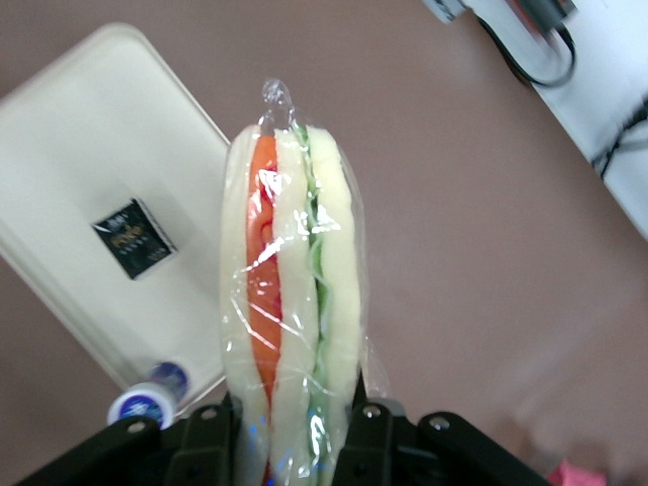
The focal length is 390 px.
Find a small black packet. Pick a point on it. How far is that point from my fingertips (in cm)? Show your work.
Where the fingertips would meet: at (303, 377), depth ~ 15.5 cm
Small black packet: at (129, 232), depth ~ 40.8 cm
Forward = object depth - fingertip depth = 40.8 - 15.5 = 25.3 cm
Right of the fingertips ~ -20.0 cm
Down from the fingertips ~ -6.5 cm
Distance = sqrt(forward**2 + right**2 + down**2) = sqrt(25.3**2 + (-20.0)**2 + (-6.5)**2) = 32.9 cm
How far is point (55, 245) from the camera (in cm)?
42.6
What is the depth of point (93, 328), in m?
0.435
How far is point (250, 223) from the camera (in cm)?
12.3
